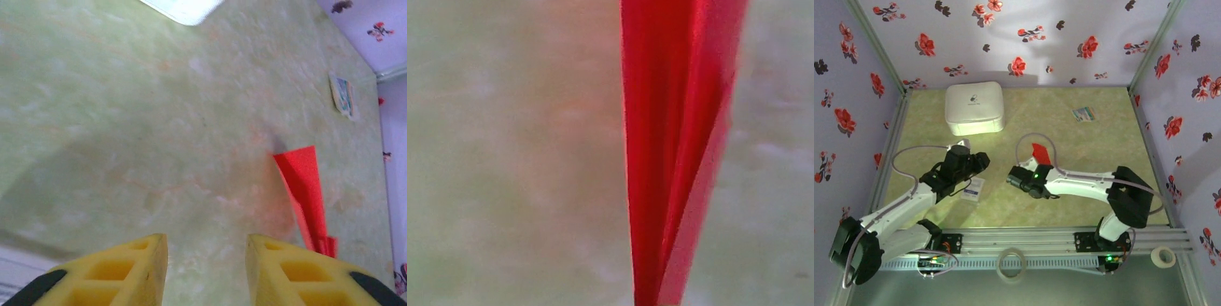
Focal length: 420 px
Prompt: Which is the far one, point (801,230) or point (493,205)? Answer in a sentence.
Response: Between point (801,230) and point (493,205), the more distant from the lens is point (801,230).

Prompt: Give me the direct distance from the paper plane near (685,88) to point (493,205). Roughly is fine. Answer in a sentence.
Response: Measured point to point, the paper plane near (685,88) and point (493,205) are 9 cm apart.

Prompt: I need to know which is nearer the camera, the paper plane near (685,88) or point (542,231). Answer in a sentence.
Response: For the paper plane near (685,88) versus point (542,231), closer to the camera is point (542,231).

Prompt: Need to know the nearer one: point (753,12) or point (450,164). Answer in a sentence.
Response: Of point (753,12) and point (450,164), the one in front from the camera's view is point (450,164).

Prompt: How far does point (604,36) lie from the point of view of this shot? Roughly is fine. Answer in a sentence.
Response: In camera coordinates, point (604,36) has a depth of 16 cm.

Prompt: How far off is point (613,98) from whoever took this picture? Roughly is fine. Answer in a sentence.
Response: The z-distance from the camera to point (613,98) is 17 cm.

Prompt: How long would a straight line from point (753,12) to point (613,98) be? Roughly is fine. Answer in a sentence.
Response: The actual distance between point (753,12) and point (613,98) is close to 9 cm.

